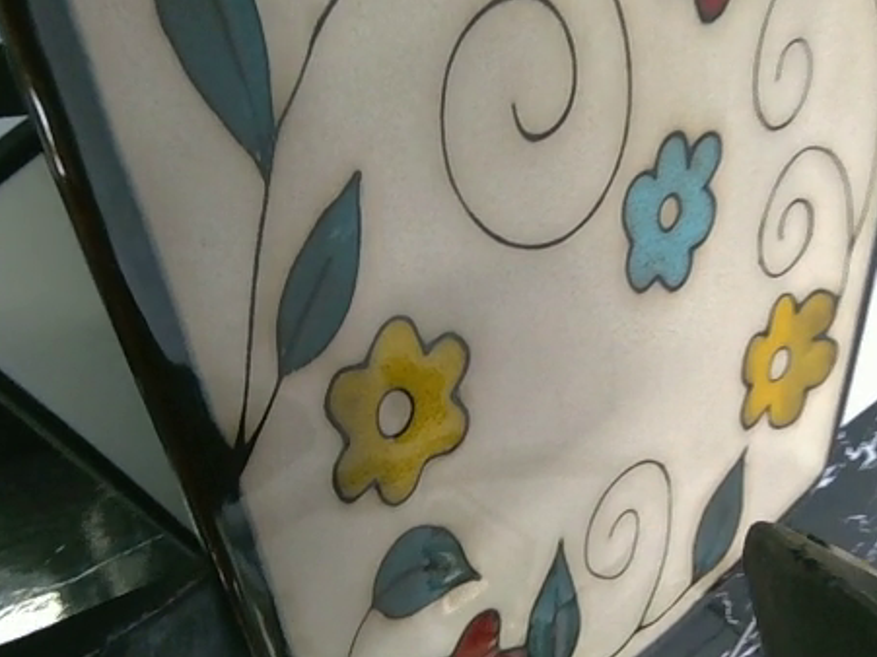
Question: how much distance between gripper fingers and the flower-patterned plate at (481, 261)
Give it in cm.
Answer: 5.4

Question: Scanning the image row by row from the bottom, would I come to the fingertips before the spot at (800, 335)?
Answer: yes

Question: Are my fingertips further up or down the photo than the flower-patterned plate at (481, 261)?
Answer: down

